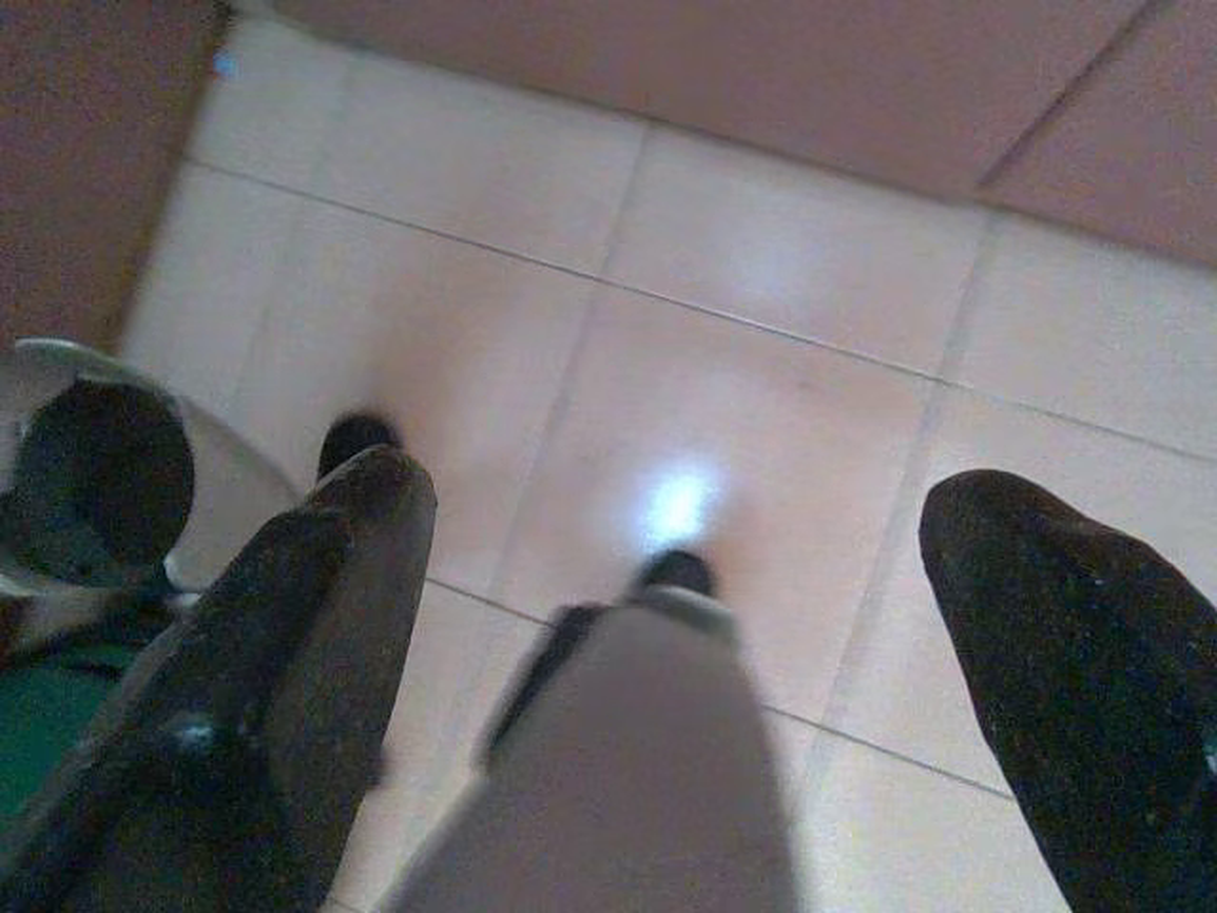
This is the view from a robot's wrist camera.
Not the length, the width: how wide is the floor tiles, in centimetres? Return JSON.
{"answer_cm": 13.0}
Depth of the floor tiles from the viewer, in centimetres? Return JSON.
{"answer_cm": 63.9}
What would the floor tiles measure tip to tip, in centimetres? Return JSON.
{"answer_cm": 28.5}
